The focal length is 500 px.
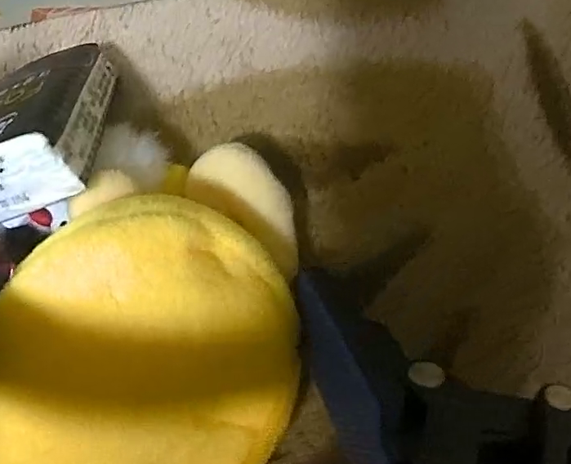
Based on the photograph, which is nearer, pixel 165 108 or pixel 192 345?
pixel 192 345

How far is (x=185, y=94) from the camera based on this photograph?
14.4cm

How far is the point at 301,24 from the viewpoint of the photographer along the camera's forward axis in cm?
13.3

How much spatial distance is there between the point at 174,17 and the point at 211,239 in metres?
0.082

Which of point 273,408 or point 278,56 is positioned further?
point 278,56

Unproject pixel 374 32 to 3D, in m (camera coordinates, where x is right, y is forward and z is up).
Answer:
(0.026, 0.127, 0.052)

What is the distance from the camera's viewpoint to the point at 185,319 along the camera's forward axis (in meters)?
0.100

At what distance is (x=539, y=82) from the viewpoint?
115 mm

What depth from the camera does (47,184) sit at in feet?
0.348

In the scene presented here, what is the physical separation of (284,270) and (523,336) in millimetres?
66

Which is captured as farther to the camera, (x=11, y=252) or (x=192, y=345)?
(x=11, y=252)

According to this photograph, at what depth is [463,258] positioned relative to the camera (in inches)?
4.87

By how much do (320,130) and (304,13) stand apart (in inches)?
1.33

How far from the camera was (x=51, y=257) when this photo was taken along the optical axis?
9.5cm

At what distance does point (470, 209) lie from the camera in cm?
12.2

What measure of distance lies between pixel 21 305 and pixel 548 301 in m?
0.124

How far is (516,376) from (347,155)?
75mm

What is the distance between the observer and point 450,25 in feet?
0.398

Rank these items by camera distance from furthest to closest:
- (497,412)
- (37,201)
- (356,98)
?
(356,98)
(37,201)
(497,412)

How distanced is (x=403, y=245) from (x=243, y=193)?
44mm

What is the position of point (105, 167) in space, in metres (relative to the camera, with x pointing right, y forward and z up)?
(-0.044, 0.117, 0.016)

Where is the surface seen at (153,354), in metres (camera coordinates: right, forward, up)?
(-0.026, 0.099, -0.026)

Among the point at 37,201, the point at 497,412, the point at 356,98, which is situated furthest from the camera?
the point at 356,98
